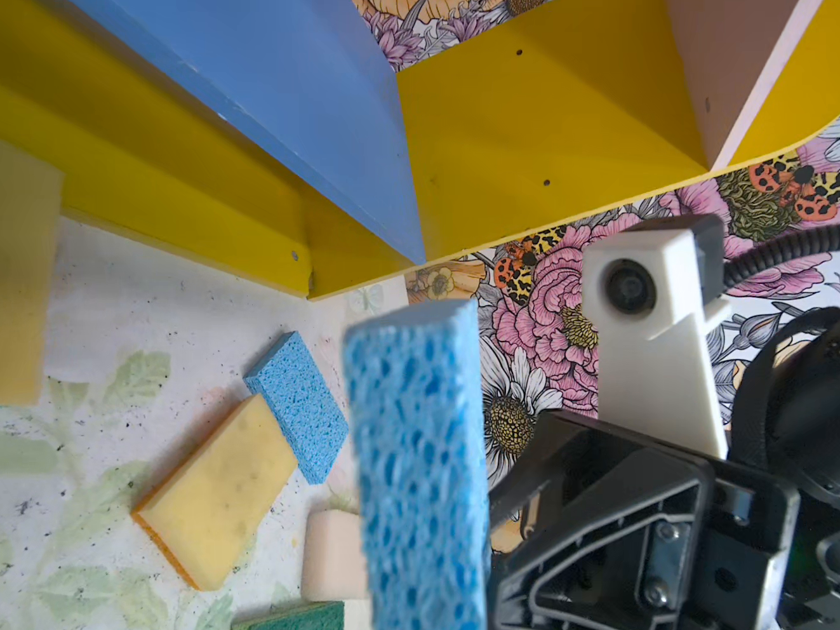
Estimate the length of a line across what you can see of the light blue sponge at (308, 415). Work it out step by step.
True size ≈ 12.3 cm
Opposite edges: (268, 352), (335, 458)
Size in the image = √((335 - 268)² + (458 - 352)²) = 125 px
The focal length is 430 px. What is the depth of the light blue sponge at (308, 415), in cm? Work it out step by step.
Depth = focal length × true size / size in the image = 430 × 12.3 / 125 = 42.3 cm
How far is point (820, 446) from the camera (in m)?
0.18
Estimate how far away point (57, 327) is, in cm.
23.8
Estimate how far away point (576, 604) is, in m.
0.14
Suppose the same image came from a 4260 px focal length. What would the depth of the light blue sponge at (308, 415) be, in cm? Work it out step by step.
Depth = focal length × true size / size in the image = 4260 × 12.3 / 125 = 419.2 cm
